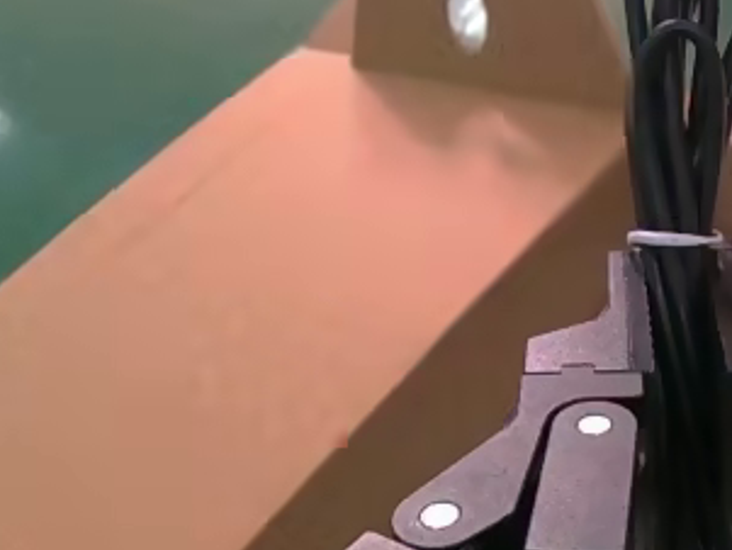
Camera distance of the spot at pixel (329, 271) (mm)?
It's about 321 mm away.
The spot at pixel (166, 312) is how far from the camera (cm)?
It's roughly 34.0 cm from the lens.
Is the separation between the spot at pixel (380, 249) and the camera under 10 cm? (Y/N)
N
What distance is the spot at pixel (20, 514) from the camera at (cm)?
About 31.5 cm.
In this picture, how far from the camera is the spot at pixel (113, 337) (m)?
Depth: 0.343 m.
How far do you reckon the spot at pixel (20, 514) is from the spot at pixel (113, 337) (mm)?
Straight line: 57 mm.
